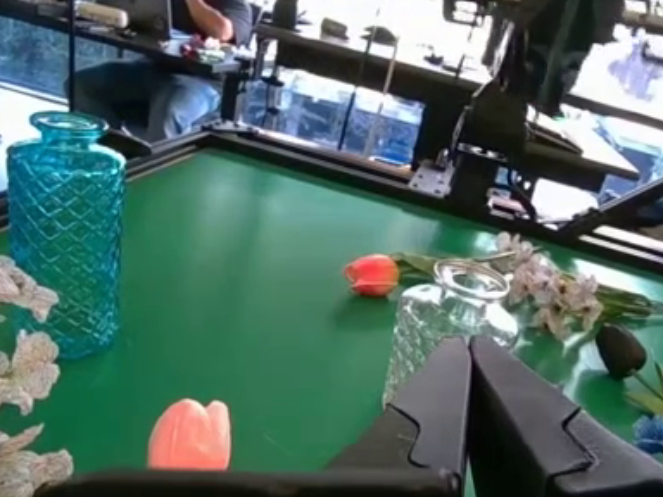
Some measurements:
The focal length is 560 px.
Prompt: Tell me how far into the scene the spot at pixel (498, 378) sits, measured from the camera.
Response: Approx. 8.1 centimetres

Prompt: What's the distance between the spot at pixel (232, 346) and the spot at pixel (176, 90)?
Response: Approx. 230.1 centimetres

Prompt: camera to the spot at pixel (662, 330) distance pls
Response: Approx. 57.2 centimetres

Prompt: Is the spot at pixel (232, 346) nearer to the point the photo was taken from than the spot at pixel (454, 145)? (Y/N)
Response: Y

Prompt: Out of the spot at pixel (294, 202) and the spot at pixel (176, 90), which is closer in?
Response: The spot at pixel (294, 202)

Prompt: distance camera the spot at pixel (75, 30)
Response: Approx. 218.9 centimetres

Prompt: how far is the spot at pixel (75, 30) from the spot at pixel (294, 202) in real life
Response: Approx. 189.1 centimetres

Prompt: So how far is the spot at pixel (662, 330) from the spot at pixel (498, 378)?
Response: Approx. 60.3 centimetres

